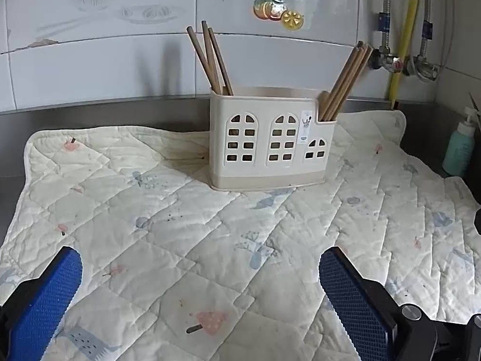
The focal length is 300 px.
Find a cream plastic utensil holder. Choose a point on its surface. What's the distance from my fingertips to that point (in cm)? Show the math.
Where the fingertips would meet: pixel (200, 242), depth ≈ 13.1 cm
Cream plastic utensil holder: pixel (267, 135), depth ≈ 40.5 cm
Ahead = object depth - fingertip depth = 40.5 - 13.1 = 27.4 cm
Right of the fingertips ≈ 9.3 cm
Down from the fingertips ≈ -7.7 cm
Total distance = √(ahead² + right² + down²) = √(27.4² + 9.3² + (-7.7)²) = 29.9 cm
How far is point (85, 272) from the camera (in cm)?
28.3
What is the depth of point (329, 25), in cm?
48.6
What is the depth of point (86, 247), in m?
0.317
